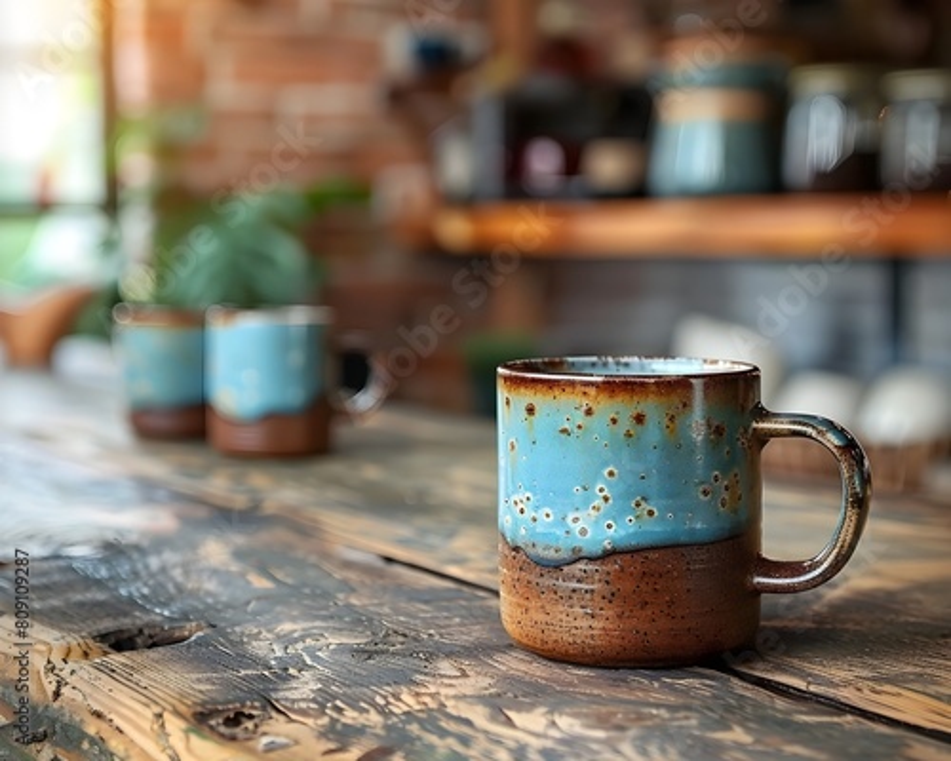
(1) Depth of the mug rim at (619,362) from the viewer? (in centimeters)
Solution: That's 74.7 cm.
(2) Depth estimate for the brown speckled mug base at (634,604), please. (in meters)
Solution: Approximately 0.680 m.
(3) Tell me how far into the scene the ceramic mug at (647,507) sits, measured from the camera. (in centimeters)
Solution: Maybe 68.2 cm.
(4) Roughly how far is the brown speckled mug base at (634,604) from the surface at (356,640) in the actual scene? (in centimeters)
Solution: Roughly 9.5 cm in a straight line.
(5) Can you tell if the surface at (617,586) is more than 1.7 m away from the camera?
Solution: no
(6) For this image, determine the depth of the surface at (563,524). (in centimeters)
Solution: 68.7 cm from the camera.
